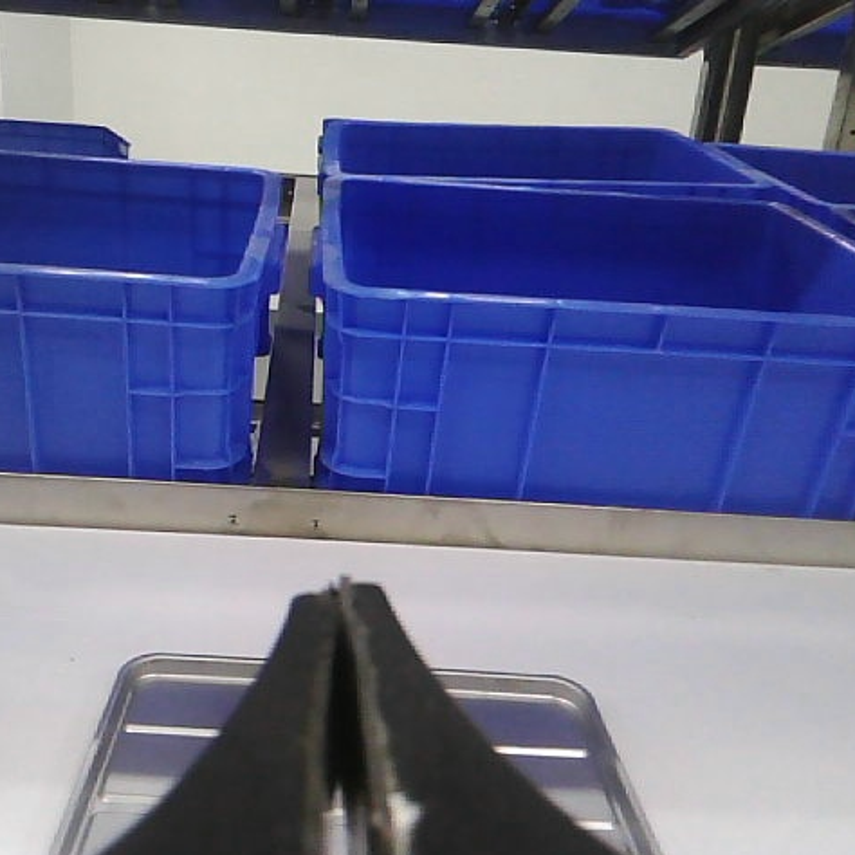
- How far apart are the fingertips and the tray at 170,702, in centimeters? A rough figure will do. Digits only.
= 34
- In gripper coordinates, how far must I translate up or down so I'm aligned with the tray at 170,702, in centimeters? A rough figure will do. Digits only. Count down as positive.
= 21
